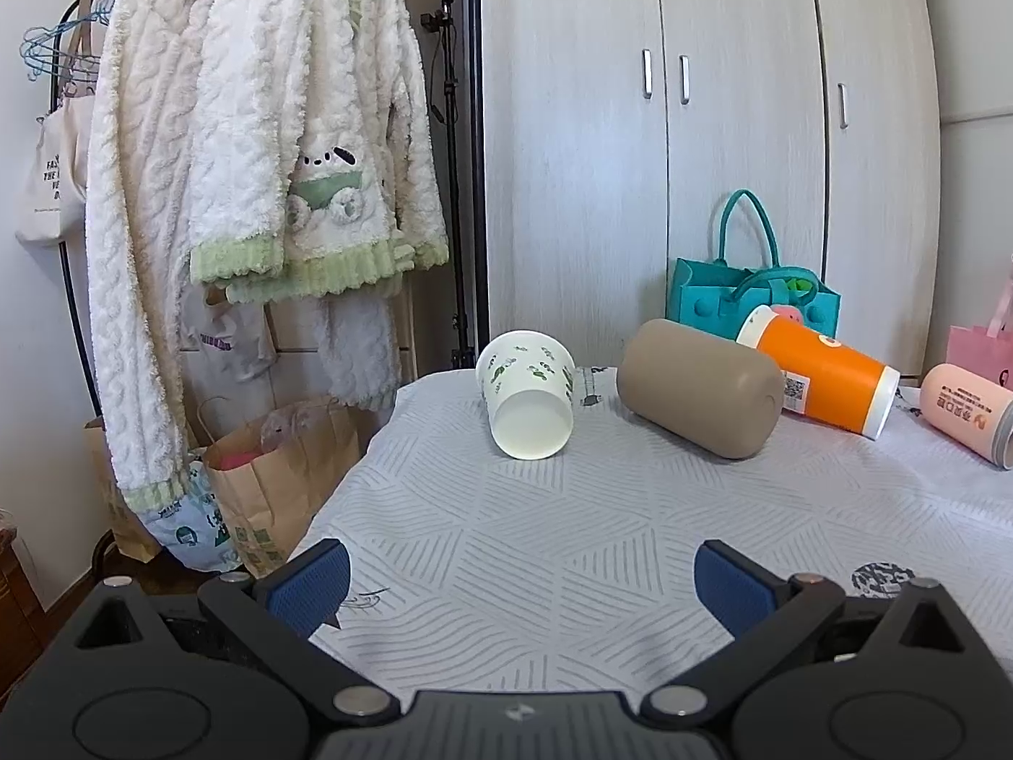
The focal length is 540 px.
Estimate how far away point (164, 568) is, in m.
1.105
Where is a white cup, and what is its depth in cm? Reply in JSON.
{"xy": [523, 368], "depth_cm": 35.4}
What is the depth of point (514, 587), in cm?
23.6
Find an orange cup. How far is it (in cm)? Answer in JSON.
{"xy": [836, 385], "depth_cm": 36.7}
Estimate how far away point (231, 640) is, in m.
0.073
